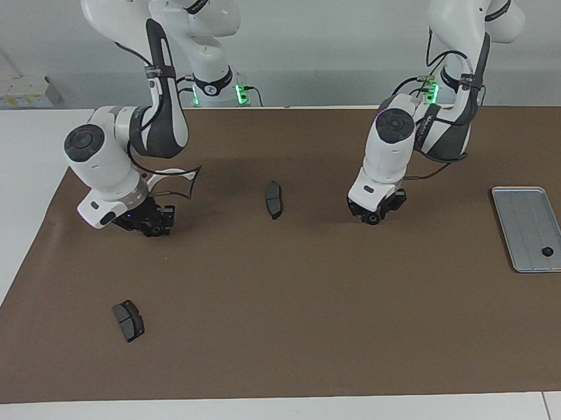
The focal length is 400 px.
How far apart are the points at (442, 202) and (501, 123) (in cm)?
35.5
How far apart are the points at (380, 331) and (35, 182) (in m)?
0.963
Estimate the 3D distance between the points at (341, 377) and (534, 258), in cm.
52.3
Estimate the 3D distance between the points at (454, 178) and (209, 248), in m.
0.658
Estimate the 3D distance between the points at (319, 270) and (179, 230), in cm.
36.0
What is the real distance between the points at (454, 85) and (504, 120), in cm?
20.0
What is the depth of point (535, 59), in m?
1.915
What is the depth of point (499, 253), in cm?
96.2
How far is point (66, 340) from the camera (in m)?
0.828
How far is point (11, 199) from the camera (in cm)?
102.4
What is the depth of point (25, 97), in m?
1.850
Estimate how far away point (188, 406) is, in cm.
77.0
